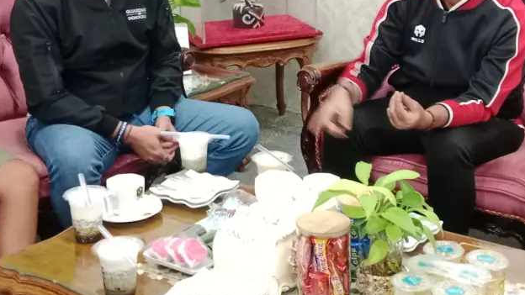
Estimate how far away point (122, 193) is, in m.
1.884
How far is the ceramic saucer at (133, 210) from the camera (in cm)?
191.2
